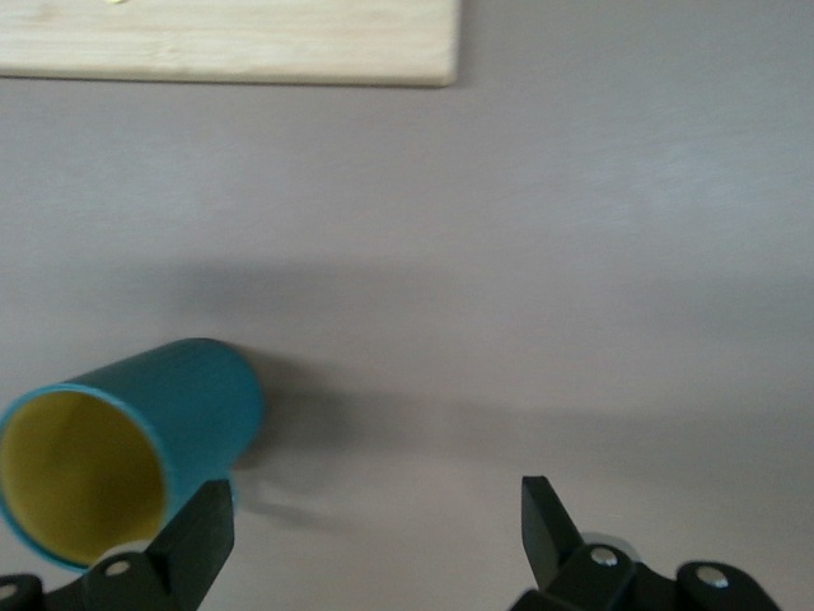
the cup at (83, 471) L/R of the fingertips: left
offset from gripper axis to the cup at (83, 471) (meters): left by 0.143 and down by 0.025
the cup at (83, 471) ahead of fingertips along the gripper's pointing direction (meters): 0.065
